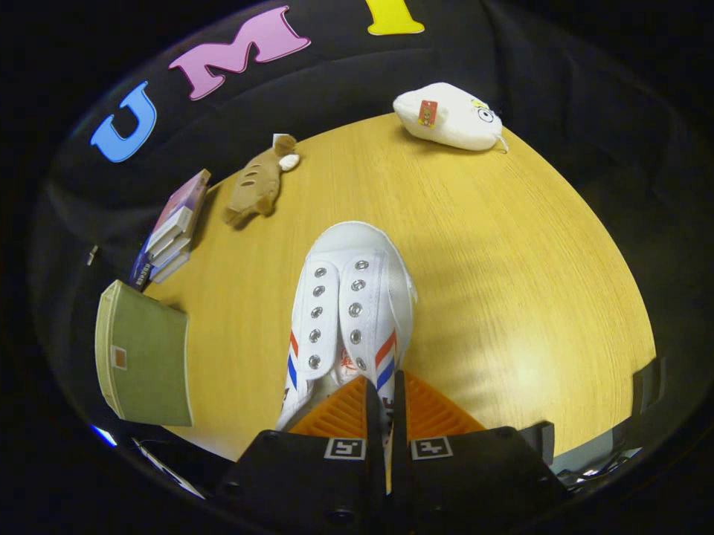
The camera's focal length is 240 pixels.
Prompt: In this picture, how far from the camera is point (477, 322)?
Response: Relative to the camera, point (477, 322) sits at a depth of 21.2cm.

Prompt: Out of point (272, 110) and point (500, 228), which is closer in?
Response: In this photo, of point (272, 110) and point (500, 228), the one closer to the camera is point (500, 228).

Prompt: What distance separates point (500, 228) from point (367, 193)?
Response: Point (367, 193) lies at a distance from point (500, 228) of about 20.6cm.

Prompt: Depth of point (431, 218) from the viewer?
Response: From the look of it, point (431, 218) is 29.5cm from the camera.

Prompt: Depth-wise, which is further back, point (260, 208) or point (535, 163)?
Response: Of point (260, 208) and point (535, 163), the one with the larger depth is point (260, 208).

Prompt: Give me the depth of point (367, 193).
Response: Seen from the camera, point (367, 193) lies at a depth of 36.3cm.

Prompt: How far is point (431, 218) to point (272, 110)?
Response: A straight line from point (431, 218) to point (272, 110) would be 60.0cm long.

